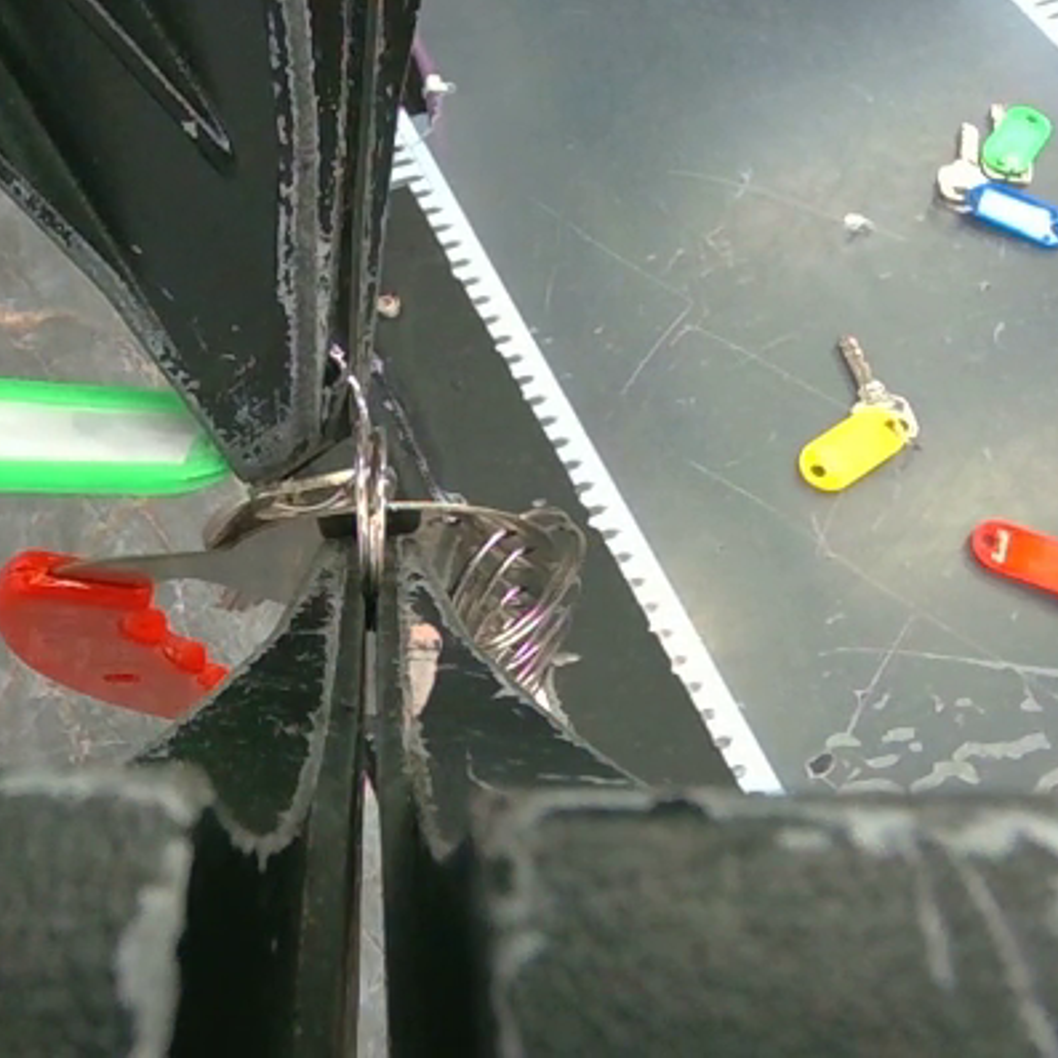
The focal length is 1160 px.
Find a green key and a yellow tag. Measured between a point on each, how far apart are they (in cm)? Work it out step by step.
Green key: pixel (73, 438), depth ≈ 13.6 cm
Yellow tag: pixel (843, 457), depth ≈ 45.8 cm
Offset across the image ≈ 21.9 cm
Depth offset = 45.8 - 13.6 = 32.2 cm
Distance = √(offset across the image² + depth offset²) = √(21.9² + 32.2²) = 38.9 cm
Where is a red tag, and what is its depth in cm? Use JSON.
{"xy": [1022, 552], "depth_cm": 43.8}
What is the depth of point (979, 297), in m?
0.508
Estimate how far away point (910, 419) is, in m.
0.469
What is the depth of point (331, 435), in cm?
13.7
